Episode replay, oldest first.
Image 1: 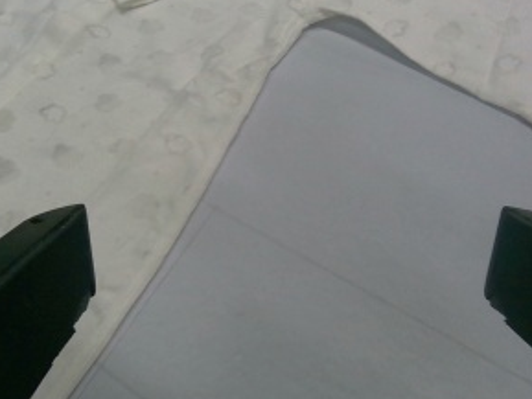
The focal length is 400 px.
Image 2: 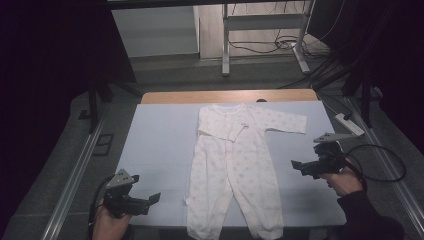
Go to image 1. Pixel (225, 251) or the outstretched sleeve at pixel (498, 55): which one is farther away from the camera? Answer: outstretched sleeve at pixel (498, 55)
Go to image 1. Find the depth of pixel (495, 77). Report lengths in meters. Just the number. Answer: 0.236
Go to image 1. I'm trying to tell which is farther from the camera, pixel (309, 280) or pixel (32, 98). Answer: pixel (32, 98)
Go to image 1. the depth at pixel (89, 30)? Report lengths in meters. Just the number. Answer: 0.263
